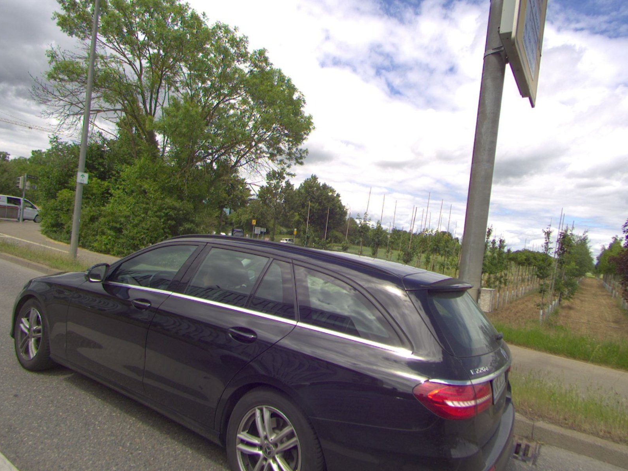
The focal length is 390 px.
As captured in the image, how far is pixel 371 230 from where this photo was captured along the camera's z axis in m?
18.5

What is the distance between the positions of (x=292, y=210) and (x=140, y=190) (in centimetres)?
3440

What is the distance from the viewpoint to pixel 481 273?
16.9 ft

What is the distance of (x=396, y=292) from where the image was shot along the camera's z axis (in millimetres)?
2143

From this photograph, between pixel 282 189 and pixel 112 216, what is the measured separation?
33836 mm

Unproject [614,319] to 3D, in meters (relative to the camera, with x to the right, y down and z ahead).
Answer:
(17.07, 4.56, 20.87)

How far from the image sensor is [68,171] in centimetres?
2238

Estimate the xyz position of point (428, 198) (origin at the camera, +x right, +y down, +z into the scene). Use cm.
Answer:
(496, -152, 1644)

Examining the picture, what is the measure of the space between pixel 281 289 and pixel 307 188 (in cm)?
5664

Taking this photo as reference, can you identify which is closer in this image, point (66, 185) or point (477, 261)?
point (477, 261)

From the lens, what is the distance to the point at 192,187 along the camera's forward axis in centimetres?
1946

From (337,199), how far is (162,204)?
173 feet

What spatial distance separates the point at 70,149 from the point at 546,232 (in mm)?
24963

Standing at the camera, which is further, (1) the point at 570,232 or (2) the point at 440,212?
(1) the point at 570,232

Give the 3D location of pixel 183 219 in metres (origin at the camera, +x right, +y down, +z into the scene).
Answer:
(-6.14, -0.72, 18.73)

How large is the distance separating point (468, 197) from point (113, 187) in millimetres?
19324

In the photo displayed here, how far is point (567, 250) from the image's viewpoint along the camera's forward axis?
1944 cm

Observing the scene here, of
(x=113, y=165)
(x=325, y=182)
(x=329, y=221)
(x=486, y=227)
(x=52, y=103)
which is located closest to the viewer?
(x=486, y=227)

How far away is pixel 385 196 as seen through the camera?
18.7 m

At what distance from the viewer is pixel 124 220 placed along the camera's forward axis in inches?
736

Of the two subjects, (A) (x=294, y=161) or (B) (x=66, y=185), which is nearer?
(B) (x=66, y=185)

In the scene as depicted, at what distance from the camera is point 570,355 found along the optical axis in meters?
9.52

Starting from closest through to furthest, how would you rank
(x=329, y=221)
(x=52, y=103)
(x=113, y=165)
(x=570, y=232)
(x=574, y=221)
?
(x=52, y=103) < (x=574, y=221) < (x=570, y=232) < (x=113, y=165) < (x=329, y=221)
